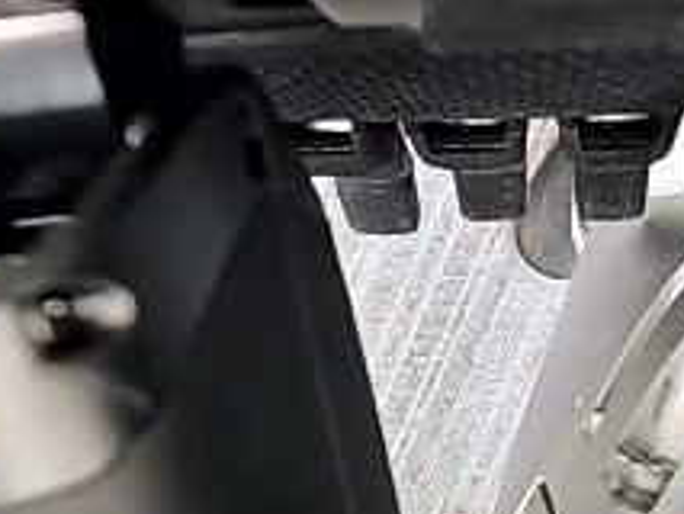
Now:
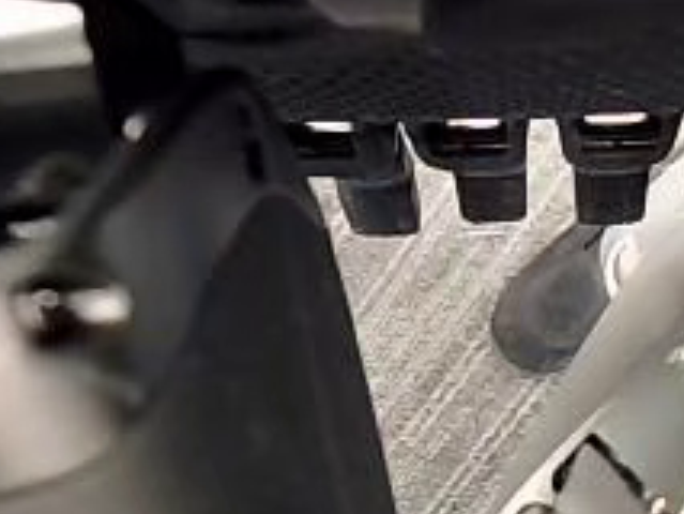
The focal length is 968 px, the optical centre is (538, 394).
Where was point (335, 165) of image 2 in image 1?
on the gripper
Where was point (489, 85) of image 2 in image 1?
on the gripper
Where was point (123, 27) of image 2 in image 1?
on the gripper
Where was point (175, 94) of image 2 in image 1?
on the gripper
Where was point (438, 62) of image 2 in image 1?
on the gripper
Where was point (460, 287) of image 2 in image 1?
out of view
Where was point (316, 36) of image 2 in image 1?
on the gripper
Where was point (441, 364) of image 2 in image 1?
out of view
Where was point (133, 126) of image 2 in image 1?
on the gripper
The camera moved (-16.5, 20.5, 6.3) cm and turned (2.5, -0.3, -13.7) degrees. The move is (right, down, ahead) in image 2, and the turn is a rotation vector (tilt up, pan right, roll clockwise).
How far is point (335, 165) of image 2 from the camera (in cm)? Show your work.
In image 1: it moves with the camera, so can't triangulate
Depth ≈ 10.8 cm
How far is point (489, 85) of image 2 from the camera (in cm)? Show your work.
In image 1: it moves with the camera, so can't triangulate
Depth ≈ 7.5 cm
